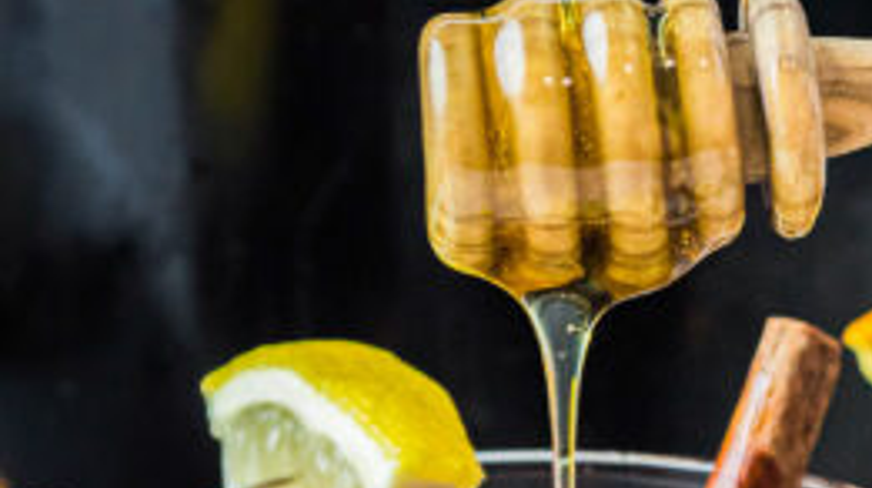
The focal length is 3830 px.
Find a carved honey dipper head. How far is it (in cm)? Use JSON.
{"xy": [613, 132], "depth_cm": 38.9}
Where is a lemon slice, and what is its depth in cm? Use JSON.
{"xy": [342, 459], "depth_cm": 44.3}
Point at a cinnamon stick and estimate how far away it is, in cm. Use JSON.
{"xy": [756, 466], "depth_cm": 44.1}
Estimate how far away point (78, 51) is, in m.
0.51
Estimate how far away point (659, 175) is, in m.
0.39
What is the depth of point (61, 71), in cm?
51.2
